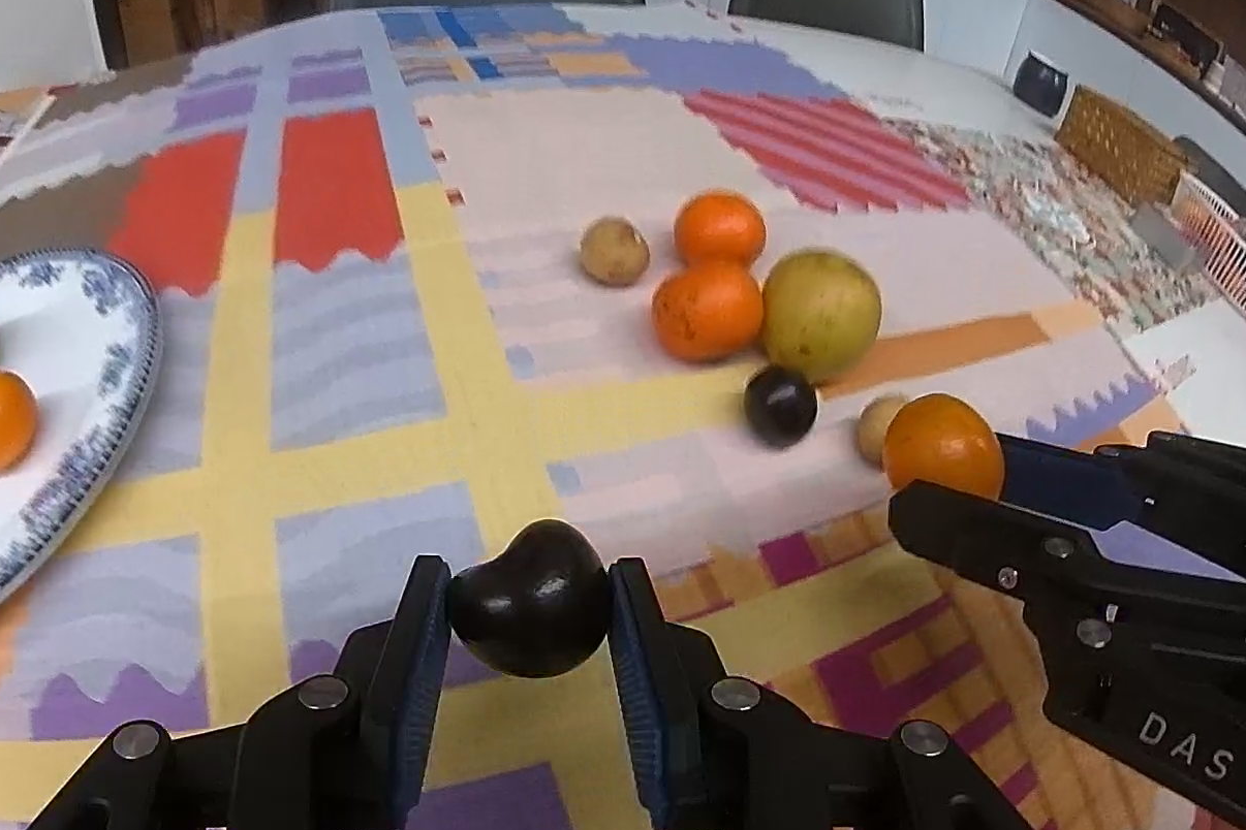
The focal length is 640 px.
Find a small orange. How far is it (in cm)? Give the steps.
Position in the image: (710, 307)
Endpoints: (687, 269), (729, 355)
Span in pixels = √((729 − 687)² + (355 − 269)²) = 96 px
Real span ≈ 3.4 cm
Depth = focal length × real span / span in pixels = 640 × 3.4 / 96 = 22.7 cm
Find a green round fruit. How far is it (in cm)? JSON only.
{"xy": [824, 307], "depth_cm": 20.0}
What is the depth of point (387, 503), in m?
0.186
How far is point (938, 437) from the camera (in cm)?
13.5
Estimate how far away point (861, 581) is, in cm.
17.6
